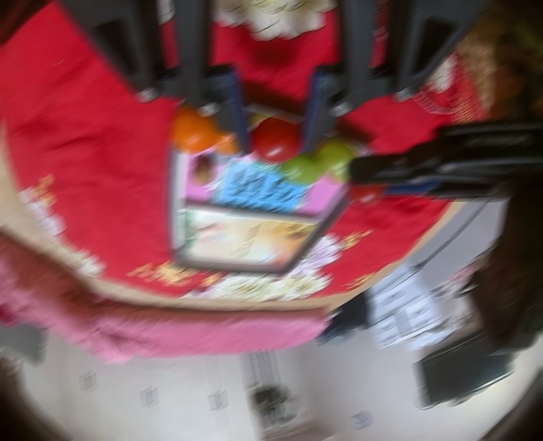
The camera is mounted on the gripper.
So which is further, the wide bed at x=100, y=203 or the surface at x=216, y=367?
the surface at x=216, y=367
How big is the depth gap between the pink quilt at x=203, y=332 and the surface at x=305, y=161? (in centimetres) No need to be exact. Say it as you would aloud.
forty-three centimetres
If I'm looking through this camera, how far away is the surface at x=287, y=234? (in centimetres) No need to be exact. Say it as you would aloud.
thirty-four centimetres
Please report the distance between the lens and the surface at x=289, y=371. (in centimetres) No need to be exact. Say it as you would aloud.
two hundred seventy-three centimetres
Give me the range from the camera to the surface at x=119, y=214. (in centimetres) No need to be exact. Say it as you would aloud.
twenty-five centimetres
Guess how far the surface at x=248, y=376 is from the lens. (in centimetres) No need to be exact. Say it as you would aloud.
two hundred fifty-one centimetres
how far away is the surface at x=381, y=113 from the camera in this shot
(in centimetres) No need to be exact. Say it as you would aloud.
twenty centimetres
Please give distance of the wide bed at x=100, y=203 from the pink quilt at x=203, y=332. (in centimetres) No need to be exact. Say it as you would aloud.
fifty-nine centimetres
